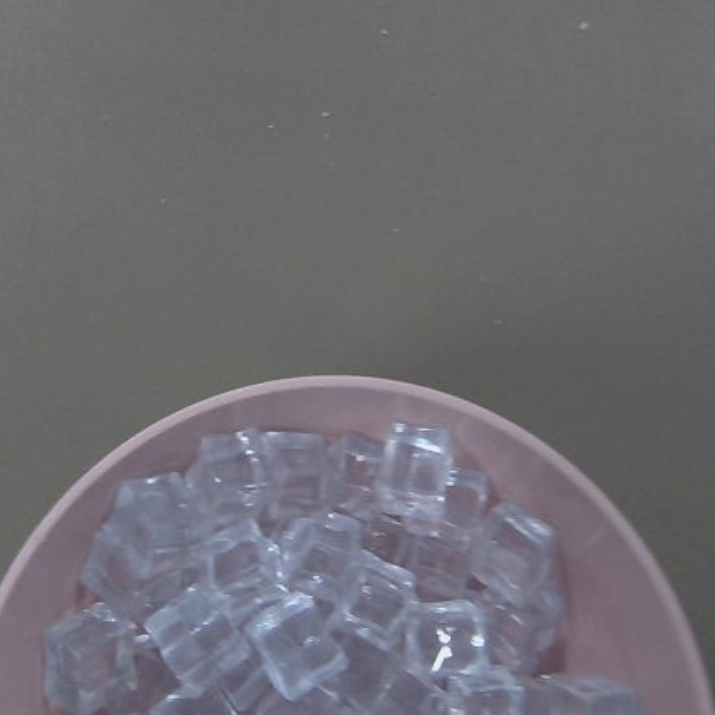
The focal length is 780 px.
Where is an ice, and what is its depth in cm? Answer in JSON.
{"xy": [89, 672], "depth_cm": 23.1}
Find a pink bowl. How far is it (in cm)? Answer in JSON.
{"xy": [625, 628], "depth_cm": 23.0}
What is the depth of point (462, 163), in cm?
34.0
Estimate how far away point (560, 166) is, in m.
0.340
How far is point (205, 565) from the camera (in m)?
0.241
